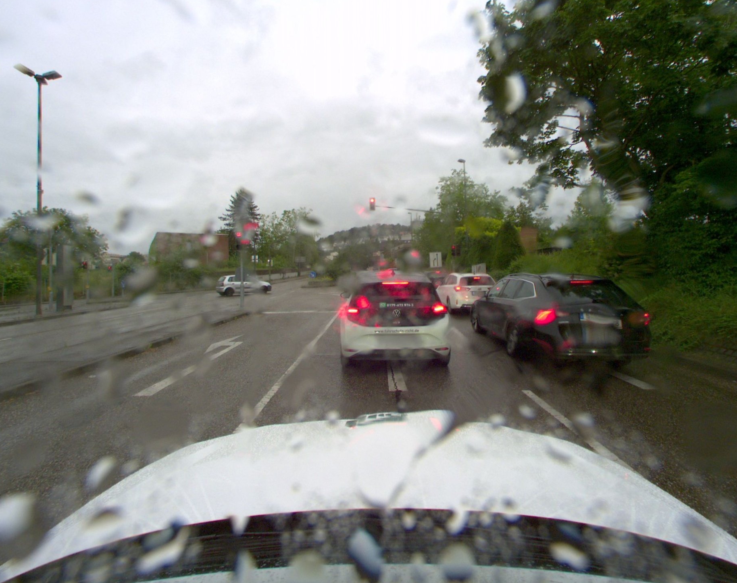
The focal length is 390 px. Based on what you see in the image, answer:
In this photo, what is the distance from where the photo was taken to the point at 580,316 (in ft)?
17.9

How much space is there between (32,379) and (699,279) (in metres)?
12.3

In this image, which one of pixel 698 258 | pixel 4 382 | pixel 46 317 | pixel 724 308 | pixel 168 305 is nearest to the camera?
pixel 4 382

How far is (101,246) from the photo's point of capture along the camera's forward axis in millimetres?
71787

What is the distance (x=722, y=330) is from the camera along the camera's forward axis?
6.63 meters

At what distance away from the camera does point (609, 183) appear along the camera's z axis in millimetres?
12299

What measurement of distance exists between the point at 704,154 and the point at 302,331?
11.5 meters

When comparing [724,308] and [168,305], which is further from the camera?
[168,305]

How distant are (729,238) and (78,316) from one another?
21.5 m

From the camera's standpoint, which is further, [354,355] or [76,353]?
[76,353]

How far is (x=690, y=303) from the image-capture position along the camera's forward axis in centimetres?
749

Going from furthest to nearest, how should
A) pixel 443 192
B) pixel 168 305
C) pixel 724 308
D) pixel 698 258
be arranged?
pixel 443 192 > pixel 168 305 > pixel 698 258 > pixel 724 308

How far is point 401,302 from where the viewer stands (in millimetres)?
5908

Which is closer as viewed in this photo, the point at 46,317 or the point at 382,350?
the point at 382,350

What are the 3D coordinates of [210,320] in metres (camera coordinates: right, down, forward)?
(-4.73, 0.84, 11.74)

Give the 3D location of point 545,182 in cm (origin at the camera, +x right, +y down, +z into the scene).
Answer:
(675, -413, 1468)

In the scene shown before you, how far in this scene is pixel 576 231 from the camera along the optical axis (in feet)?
74.0

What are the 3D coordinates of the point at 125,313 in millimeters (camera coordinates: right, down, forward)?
(-10268, 891, 16626)

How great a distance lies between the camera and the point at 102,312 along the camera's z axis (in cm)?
1835

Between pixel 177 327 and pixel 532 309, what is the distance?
29.0 feet

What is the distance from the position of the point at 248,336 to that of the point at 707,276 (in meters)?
10.5

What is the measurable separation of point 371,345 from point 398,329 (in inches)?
18.4

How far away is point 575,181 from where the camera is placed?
49.3 ft
